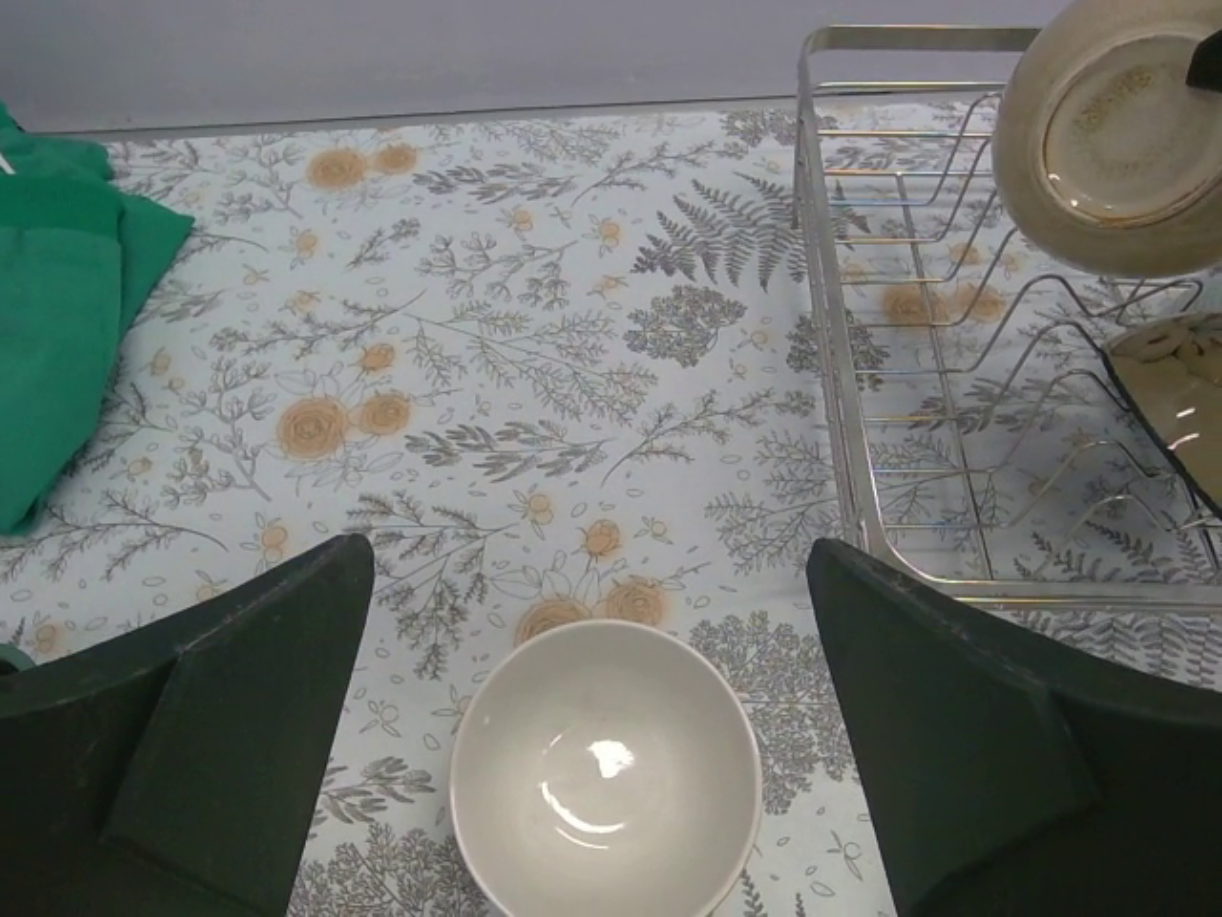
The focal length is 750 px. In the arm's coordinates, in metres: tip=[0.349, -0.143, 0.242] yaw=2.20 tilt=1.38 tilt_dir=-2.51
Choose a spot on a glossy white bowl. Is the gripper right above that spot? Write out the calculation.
Glossy white bowl: pixel (608, 784)
Going straight down, the gripper lands at: (582, 737)
Offset right in the picture ≈ 0.012 m
Offset up in the picture ≈ -0.020 m
Picture right, in the arm's axes = (cos(yaw), sin(yaw)) = (cos(2.20), sin(2.20)) = (-0.589, 0.808)
Picture up, in the arm's axes = (-sin(yaw), cos(yaw)) = (-0.808, -0.589)
Move = offset right × picture right + offset up × picture up = 0.012 × (-0.589, 0.808) + (-0.020) × (-0.808, -0.589) = (0.009, 0.021) m
New position = tip + move = (0.349, -0.143) + (0.009, 0.021) = (0.358, -0.122) m
Length of the move = √(0.009² + 0.021²) = 0.023 m
Lined up (within 0.02 m)? 0.023 ≥ 0.02, so no
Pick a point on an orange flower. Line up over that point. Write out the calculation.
Orange flower: pixel (312, 428)
Going straight down, the gripper lands at: (582, 737)
Offset right in the picture ≈ -0.154 m
Offset up in the picture ≈ 0.162 m
Picture right, in the arm's axes = (cos(yaw), sin(yaw)) = (cos(2.20), sin(2.20)) = (-0.589, 0.808)
Picture up, in the arm's axes = (-sin(yaw), cos(yaw)) = (-0.808, -0.589)
Move = offset right × picture right + offset up × picture up = -0.154 × (-0.589, 0.808) + 0.162 × (-0.808, -0.589) = (-0.040, -0.220) m
New position = tip + move = (0.349, -0.143) + (-0.040, -0.220) = (0.309, -0.363) m
Length of the move = √((-0.040)² + (-0.220)²) = 0.224 m
Lined up already (within 0.02 m)? 0.224 ≥ 0.02, so no
